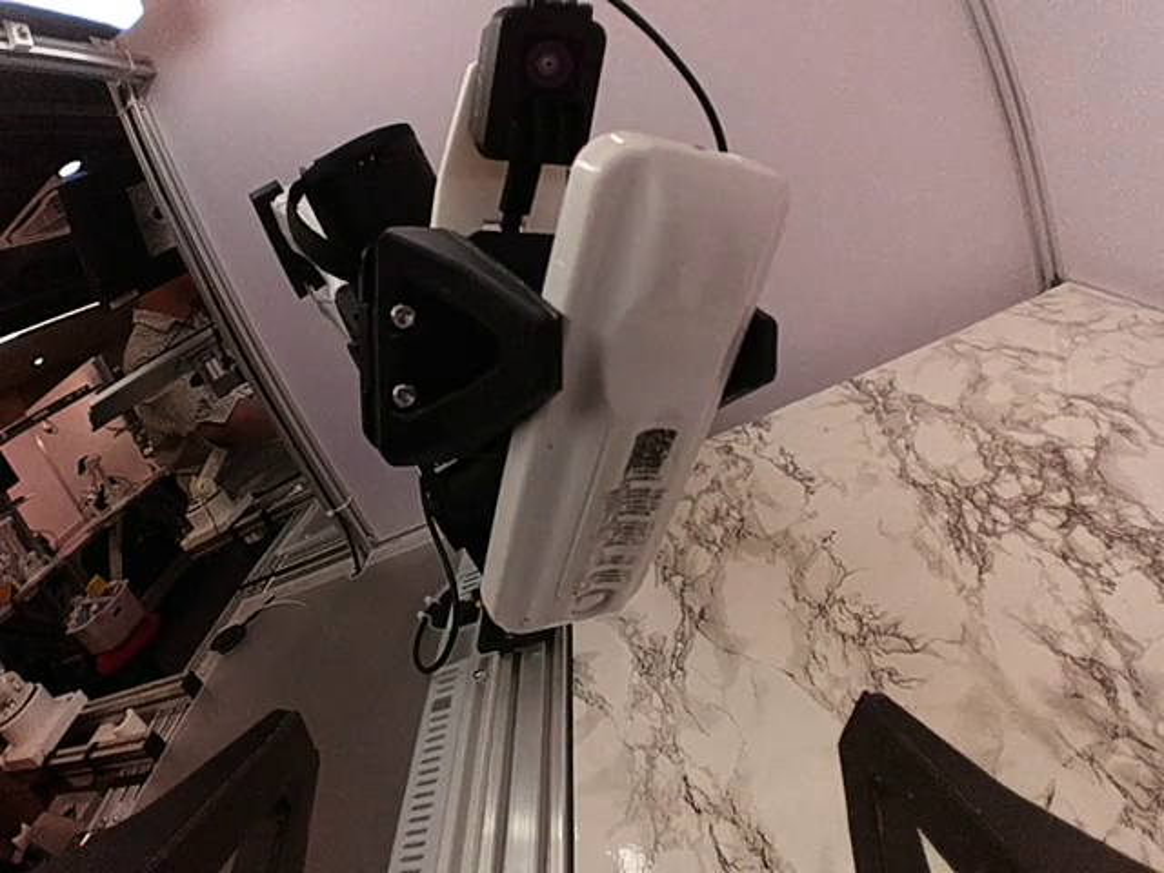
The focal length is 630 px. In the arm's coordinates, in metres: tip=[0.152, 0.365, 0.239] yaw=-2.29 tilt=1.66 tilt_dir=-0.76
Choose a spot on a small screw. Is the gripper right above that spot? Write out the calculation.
Small screw: at (402, 395)
Where the gripper would land: below the picture
Gap right in the picture: about -0.029 m
Gap up in the picture: about 0.085 m
Picture right, in the arm's axes = (cos(yaw), sin(yaw)) = (cos(-2.29), sin(-2.29)) = (-0.659, -0.752)
Picture up, in the arm's axes = (-sin(yaw), cos(yaw)) = (0.752, -0.659)
Move = gap right * picture right + gap up * picture up = -0.029 * (-0.659, -0.752) + 0.085 * (0.752, -0.659) = (0.083, -0.034) m
Goal = tip + move = (0.152, 0.365) + (0.083, -0.034) = (0.235, 0.331) m
Length of the move = sqrt(0.083^2 + (-0.034)^2) = 0.090 m
Lined up (within 0.02 m)? 0.090 >= 0.02, so no
